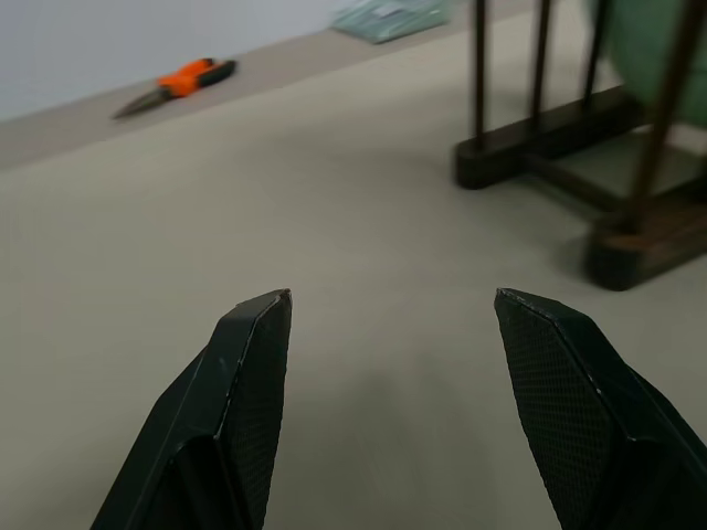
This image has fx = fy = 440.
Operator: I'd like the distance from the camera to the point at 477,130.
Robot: Approx. 9.1 in
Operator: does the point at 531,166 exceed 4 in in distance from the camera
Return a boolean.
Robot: True
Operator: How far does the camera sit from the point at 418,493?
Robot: Approx. 3.8 in
